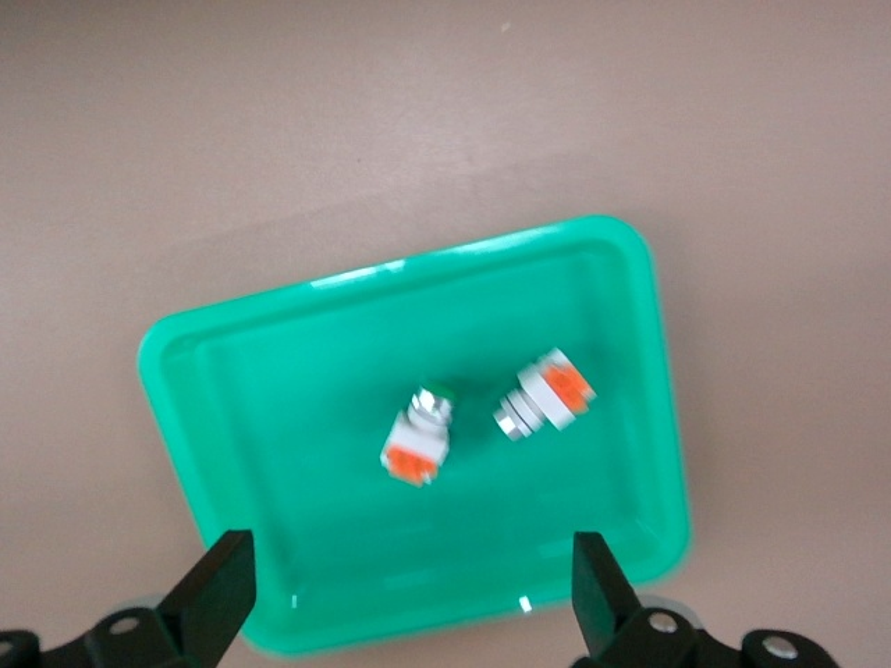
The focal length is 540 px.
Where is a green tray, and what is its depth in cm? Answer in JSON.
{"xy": [276, 388], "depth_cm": 37.7}
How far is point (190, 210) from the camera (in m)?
0.350
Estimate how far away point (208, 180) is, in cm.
34.6
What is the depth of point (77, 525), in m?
0.400
